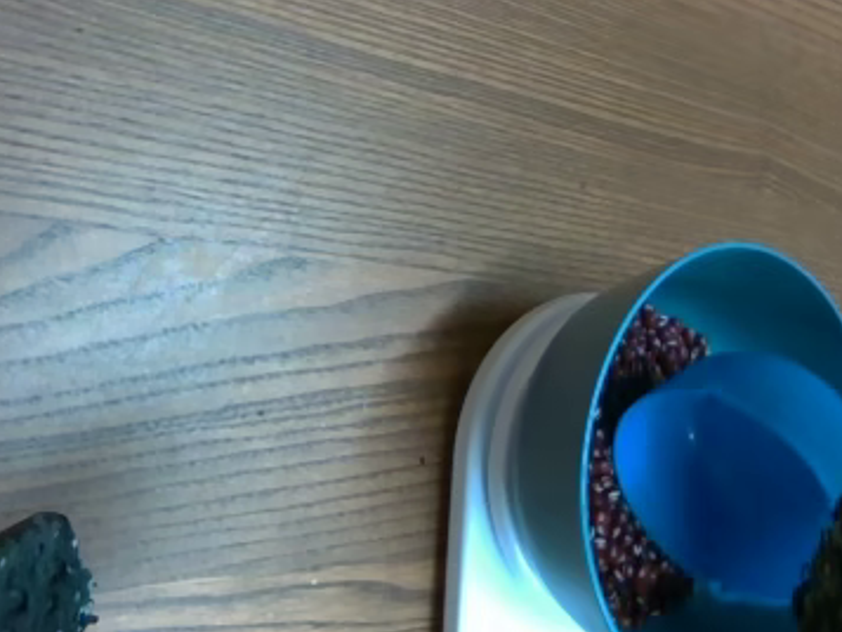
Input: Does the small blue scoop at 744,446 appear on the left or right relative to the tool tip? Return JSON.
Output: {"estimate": "right"}
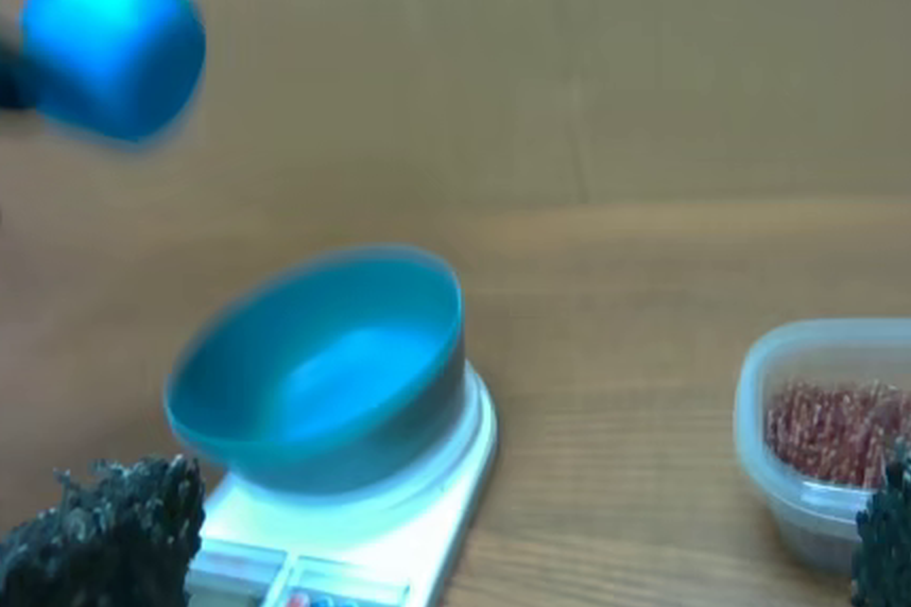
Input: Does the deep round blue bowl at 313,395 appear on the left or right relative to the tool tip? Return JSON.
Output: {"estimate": "left"}
